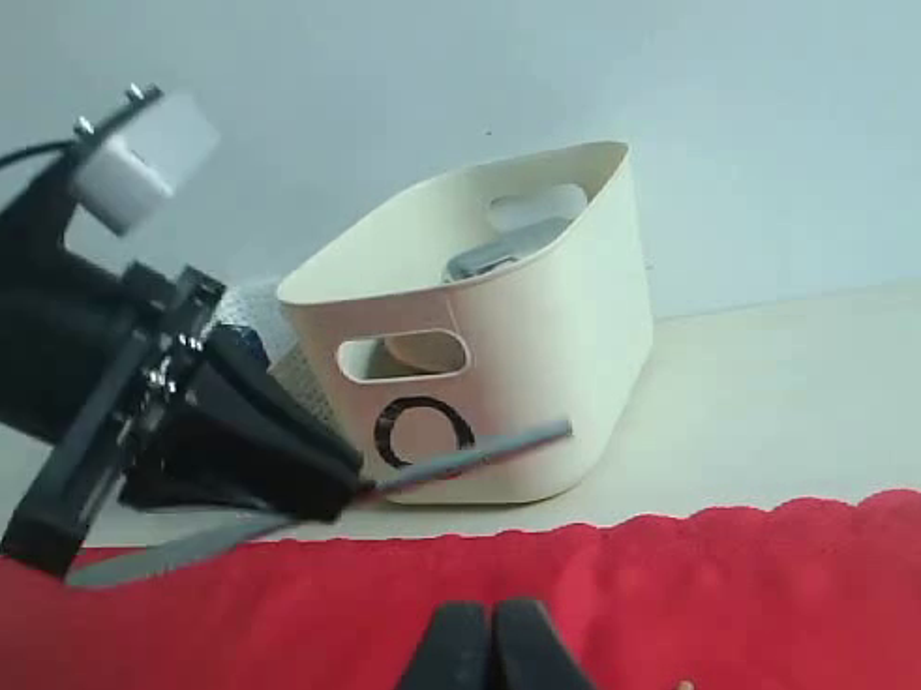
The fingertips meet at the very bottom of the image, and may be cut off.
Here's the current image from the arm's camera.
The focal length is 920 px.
**Tell me whether the bin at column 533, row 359 is left or right of the end effector.**
Right

**After going 63 centimetres forward, am I still short of the bin? Yes or no?**
No

